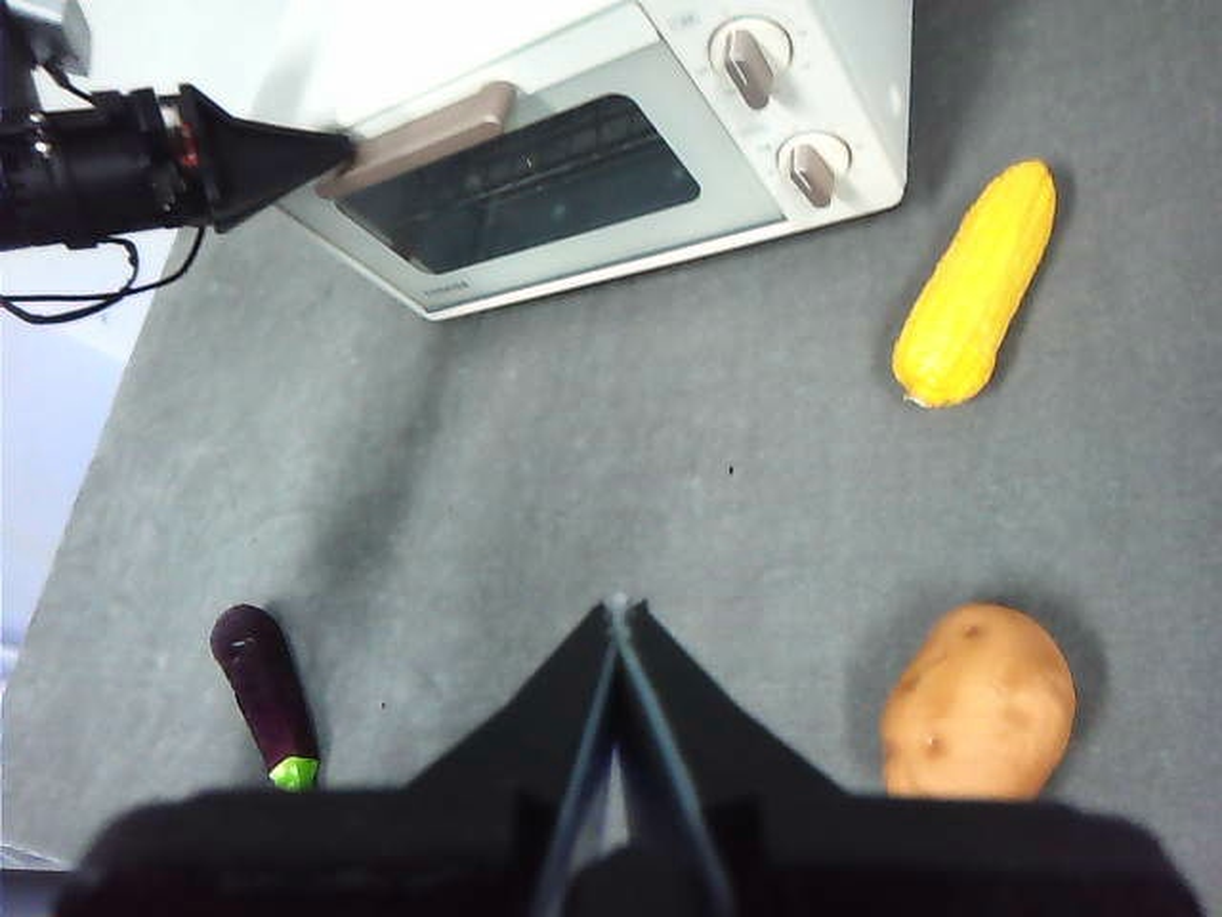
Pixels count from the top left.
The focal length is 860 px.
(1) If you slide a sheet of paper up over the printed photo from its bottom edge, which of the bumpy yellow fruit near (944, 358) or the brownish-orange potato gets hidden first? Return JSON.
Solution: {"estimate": "the brownish-orange potato"}
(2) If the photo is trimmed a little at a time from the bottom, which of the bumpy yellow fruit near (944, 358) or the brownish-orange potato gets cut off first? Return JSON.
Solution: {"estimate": "the brownish-orange potato"}
